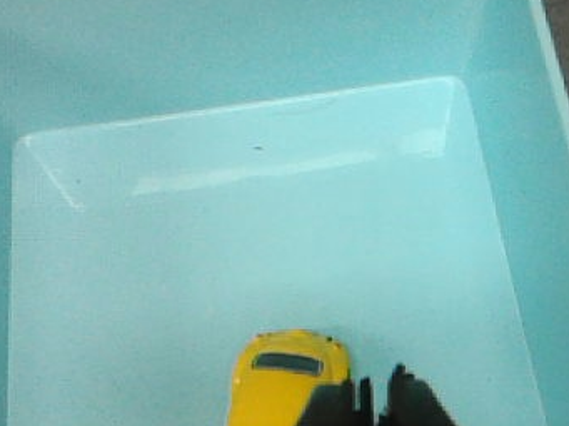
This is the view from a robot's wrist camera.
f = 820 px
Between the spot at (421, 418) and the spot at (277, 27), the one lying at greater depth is the spot at (277, 27).
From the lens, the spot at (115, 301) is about 367 mm away.
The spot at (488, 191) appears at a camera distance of 369 mm.
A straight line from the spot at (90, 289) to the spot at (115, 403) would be 53 mm long.
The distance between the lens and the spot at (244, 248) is 371 mm.
